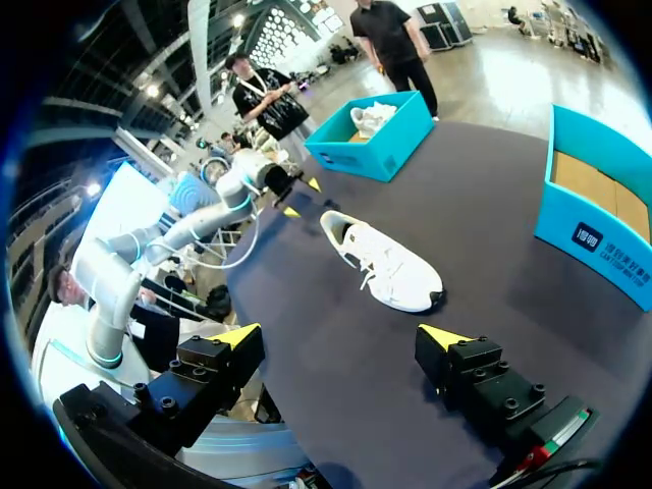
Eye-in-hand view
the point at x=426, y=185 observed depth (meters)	0.494
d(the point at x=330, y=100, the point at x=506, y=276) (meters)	4.942
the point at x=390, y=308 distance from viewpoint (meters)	0.400
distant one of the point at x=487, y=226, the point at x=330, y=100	point at x=330, y=100
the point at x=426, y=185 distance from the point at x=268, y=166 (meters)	0.436
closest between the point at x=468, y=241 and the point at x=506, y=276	point at x=506, y=276
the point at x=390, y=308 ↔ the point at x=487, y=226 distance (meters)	0.257
